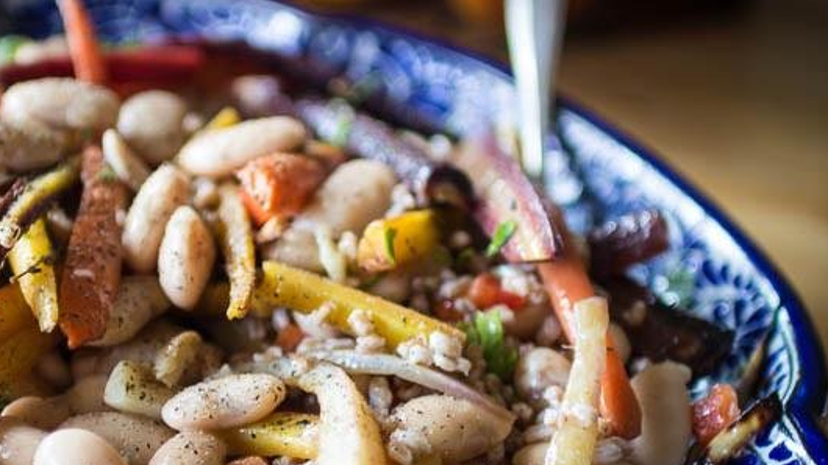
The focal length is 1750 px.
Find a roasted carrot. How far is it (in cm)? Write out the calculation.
Position in the image: (92, 253)
Opposite edges: (82, 344), (102, 152)
Apparent span = √((102 - 82)² + (344 - 152)²) = 193 px
True span ≈ 3.6 cm
Distance from the camera = focal length · true span / apparent span = 1750 · 3.6 / 193 = 32.6 cm
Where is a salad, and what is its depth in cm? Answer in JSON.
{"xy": [200, 376], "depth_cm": 33.1}
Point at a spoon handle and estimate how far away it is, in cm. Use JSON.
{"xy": [535, 47], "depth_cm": 41.6}
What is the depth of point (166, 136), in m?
0.361
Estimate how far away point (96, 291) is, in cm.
32.4
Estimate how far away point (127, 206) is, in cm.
34.6
